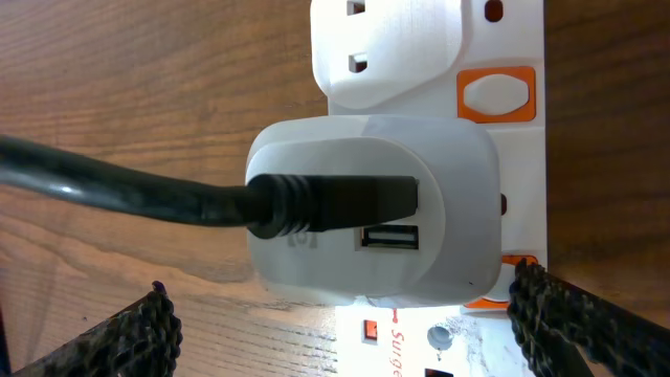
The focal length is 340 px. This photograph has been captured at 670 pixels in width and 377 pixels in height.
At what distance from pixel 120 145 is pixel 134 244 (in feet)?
0.20

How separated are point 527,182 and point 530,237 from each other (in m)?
0.02

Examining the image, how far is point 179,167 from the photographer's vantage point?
18.5cm

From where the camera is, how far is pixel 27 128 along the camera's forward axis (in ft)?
0.82

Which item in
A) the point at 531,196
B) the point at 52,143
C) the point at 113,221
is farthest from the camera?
the point at 52,143

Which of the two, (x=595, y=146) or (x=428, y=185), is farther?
(x=595, y=146)

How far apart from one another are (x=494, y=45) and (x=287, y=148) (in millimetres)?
65

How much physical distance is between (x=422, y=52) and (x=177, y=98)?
5.46 inches

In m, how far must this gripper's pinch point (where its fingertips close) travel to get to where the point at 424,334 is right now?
0.03

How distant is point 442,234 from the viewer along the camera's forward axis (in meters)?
0.07

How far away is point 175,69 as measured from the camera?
183 millimetres

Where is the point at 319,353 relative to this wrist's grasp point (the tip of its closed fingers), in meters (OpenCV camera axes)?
(-0.005, 0.040, 0.058)

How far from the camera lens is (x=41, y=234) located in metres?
0.25

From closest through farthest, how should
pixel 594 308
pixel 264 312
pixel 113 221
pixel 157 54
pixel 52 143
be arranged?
pixel 594 308, pixel 264 312, pixel 157 54, pixel 113 221, pixel 52 143

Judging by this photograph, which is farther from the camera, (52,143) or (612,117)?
(52,143)

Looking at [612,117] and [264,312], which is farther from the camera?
[264,312]

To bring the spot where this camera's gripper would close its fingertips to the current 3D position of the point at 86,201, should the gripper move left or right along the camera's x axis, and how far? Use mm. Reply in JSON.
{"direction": "left", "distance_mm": 25}

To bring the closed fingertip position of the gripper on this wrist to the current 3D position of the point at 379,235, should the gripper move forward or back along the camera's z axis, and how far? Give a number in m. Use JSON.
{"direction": "back", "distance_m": 0.017}

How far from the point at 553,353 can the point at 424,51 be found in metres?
0.08

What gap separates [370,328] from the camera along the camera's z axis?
11.4cm

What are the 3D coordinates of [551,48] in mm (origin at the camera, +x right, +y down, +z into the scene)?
(72, -45, 110)

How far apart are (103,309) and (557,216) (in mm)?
261

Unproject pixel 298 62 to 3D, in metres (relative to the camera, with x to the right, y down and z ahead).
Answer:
(-0.015, -0.055, 0.151)

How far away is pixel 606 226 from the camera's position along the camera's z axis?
0.348ft

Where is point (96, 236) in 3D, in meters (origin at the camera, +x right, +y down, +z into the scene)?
(-0.154, 0.032, 0.221)

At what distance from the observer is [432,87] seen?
0.327 feet

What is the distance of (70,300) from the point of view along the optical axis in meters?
0.24
